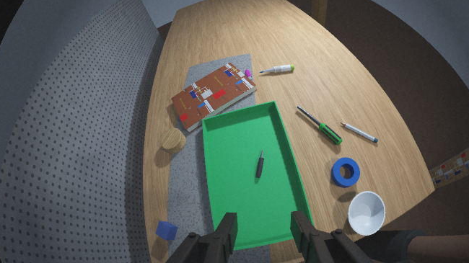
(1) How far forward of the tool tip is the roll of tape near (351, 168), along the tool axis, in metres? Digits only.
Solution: 0.179
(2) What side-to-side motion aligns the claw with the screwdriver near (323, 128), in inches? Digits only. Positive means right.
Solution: 5.3
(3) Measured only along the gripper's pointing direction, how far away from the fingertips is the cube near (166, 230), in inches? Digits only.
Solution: 5.7
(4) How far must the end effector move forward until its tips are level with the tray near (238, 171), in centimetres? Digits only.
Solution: 21.4
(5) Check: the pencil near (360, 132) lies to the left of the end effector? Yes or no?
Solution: no
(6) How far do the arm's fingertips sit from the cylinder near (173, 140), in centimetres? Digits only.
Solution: 32.1
